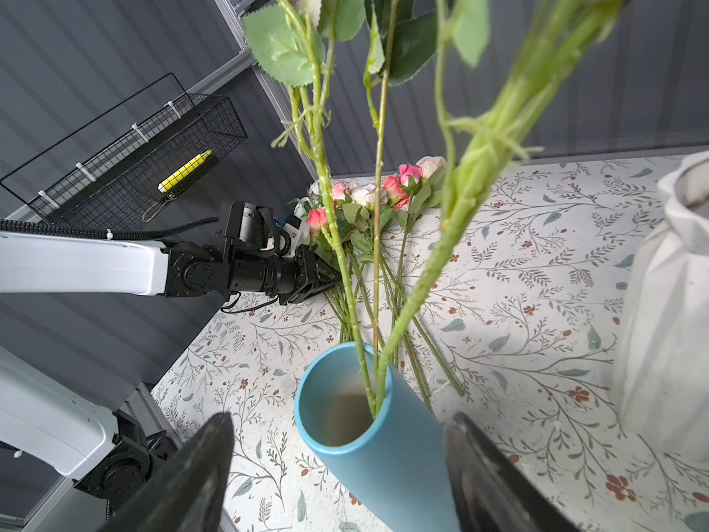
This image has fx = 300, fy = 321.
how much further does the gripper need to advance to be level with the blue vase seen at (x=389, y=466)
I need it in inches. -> It's 1.9 inches.
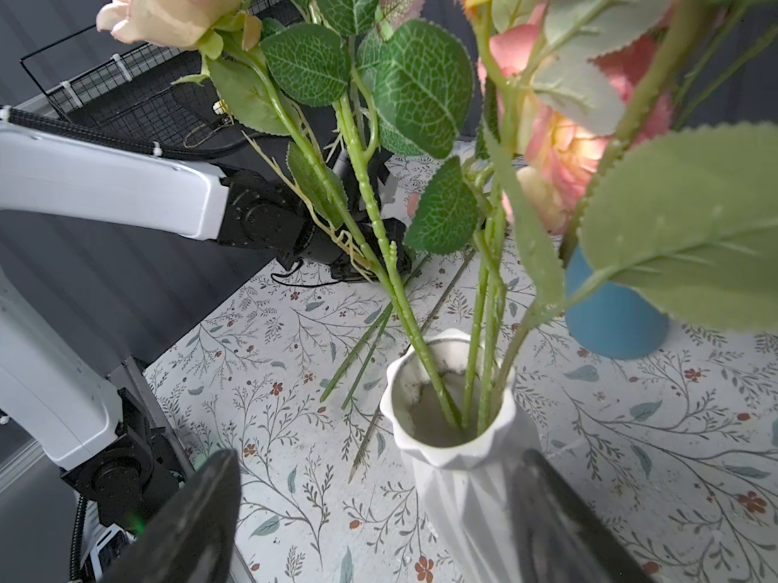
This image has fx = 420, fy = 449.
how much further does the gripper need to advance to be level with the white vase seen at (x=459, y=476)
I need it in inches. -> It's 2.8 inches.
